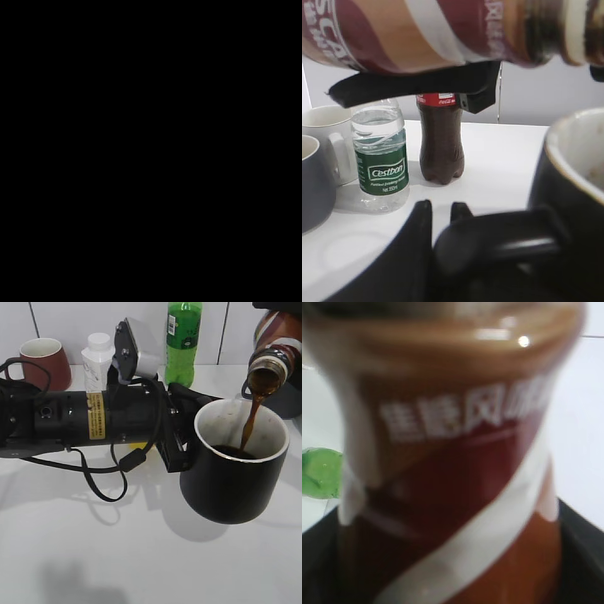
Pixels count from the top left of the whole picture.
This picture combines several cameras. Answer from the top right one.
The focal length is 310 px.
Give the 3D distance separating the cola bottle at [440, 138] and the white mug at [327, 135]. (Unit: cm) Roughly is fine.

14 cm.

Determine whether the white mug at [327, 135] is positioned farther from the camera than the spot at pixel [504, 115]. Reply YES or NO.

NO.

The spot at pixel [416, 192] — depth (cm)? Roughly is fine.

40 cm.

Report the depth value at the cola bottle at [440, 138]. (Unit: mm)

394 mm.

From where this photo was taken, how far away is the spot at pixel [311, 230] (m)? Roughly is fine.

0.34 m.

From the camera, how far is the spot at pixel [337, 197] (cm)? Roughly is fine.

39 cm.

